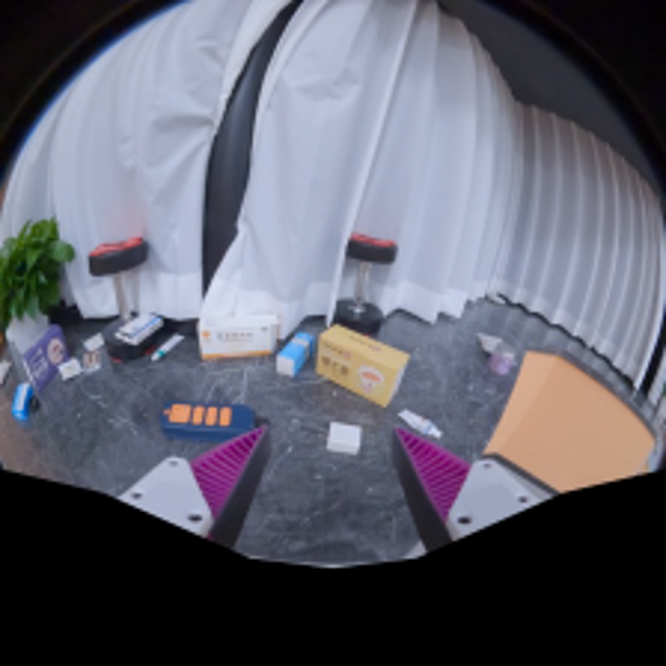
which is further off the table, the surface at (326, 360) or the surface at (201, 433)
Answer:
surface at (326, 360)
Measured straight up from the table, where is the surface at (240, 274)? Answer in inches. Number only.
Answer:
6.9
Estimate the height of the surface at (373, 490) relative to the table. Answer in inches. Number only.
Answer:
0.0
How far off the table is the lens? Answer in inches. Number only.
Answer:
14.1
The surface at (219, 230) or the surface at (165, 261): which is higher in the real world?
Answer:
surface at (219, 230)
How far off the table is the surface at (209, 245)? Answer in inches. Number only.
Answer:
9.5
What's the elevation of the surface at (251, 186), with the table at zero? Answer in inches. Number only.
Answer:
14.9
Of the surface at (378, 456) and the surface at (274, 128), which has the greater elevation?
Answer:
surface at (274, 128)
